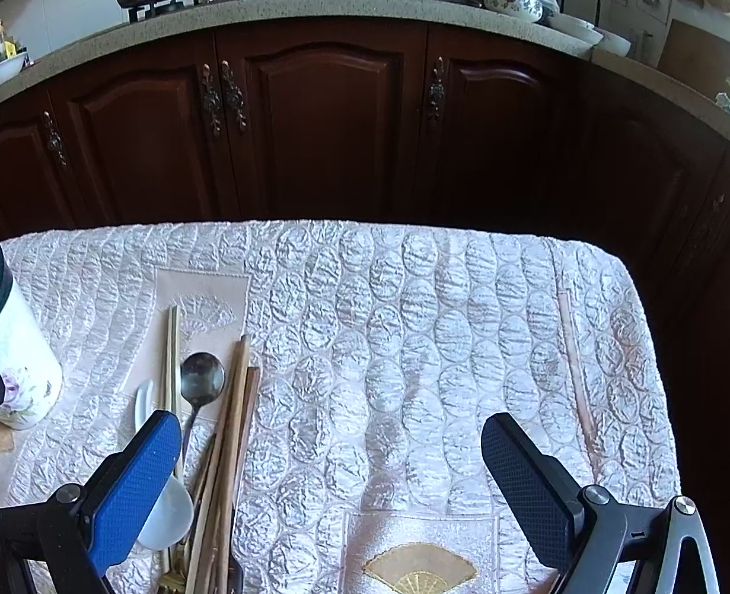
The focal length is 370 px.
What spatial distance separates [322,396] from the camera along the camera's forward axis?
0.26m

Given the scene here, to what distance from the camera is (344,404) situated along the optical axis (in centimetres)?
26.0

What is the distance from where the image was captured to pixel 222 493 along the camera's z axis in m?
0.20

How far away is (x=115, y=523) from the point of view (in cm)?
5.7

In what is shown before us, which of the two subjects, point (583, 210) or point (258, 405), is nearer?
point (258, 405)

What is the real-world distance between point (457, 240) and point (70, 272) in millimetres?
402

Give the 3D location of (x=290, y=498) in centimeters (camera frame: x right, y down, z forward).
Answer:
(-4.5, 12.9, 20.6)

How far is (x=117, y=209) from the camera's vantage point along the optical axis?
70.9 cm

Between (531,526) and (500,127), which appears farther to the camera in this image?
(500,127)

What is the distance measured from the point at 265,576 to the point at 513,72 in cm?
87.1

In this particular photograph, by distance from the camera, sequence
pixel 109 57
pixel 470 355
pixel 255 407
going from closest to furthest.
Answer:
1. pixel 255 407
2. pixel 470 355
3. pixel 109 57

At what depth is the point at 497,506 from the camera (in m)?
0.20

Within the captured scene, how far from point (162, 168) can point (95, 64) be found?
291 mm

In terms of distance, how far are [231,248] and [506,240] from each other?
0.838ft

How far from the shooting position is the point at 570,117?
27.20 inches

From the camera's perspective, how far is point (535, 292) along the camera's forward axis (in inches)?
12.11

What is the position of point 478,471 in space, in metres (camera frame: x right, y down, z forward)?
(0.082, 0.119, 0.226)

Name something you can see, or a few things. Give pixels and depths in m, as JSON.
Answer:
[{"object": "white ceramic spoon", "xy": [163, 515], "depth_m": 0.177}, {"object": "metal spoon", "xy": [201, 375], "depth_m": 0.251}, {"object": "white flowered utensil holder", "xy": [15, 361], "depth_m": 0.180}, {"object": "quilted pale pink cloth", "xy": [410, 331], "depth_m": 0.300}]
